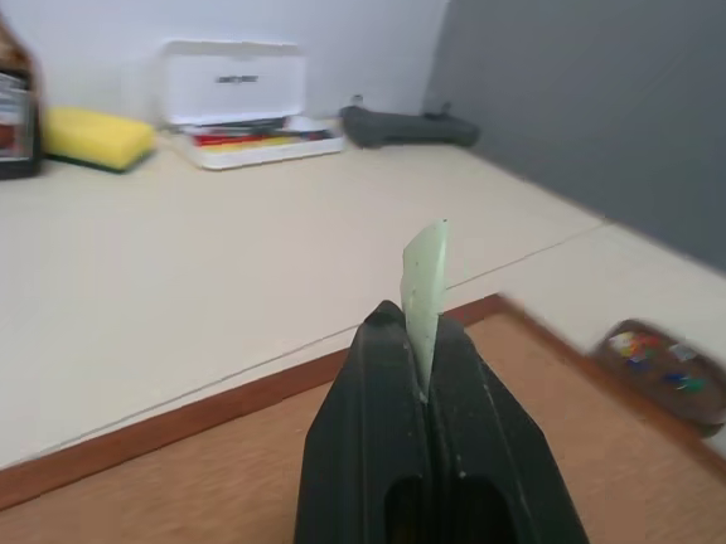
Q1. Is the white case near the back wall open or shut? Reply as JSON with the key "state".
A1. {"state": "open"}

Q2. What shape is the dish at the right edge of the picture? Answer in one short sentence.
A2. It is a long shape with rounded ends.

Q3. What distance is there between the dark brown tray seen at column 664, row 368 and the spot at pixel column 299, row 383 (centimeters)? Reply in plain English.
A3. Looks like 26.7 centimetres.

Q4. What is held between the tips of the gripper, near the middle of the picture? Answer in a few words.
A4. A pale green slip of paper

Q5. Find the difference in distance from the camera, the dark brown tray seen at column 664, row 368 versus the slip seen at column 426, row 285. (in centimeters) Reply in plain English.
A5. Close to 27.1 centimetres.

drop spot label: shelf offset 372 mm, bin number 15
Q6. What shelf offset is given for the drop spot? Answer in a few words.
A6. 372 mm

